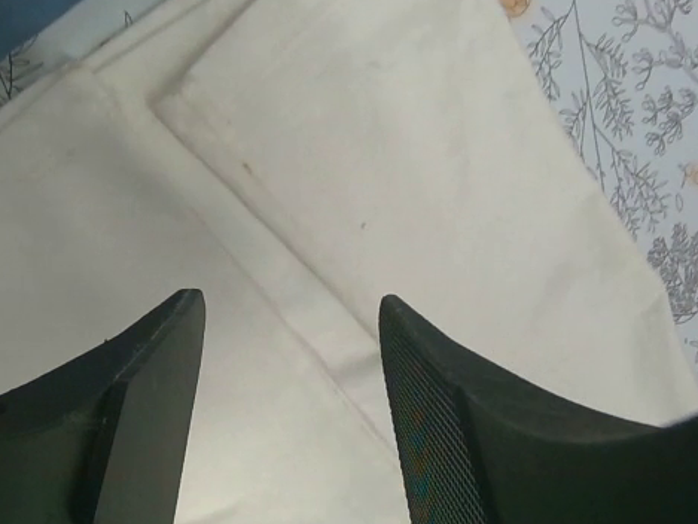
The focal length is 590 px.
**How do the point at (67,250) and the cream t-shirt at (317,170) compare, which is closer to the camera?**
I'd say the point at (67,250).

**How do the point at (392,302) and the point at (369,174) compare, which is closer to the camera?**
I'd say the point at (392,302).

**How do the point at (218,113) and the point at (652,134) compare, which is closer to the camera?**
I'd say the point at (218,113).

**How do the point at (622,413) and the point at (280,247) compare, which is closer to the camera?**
I'd say the point at (280,247).

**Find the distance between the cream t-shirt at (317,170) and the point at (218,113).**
The distance is about 1.7 in.

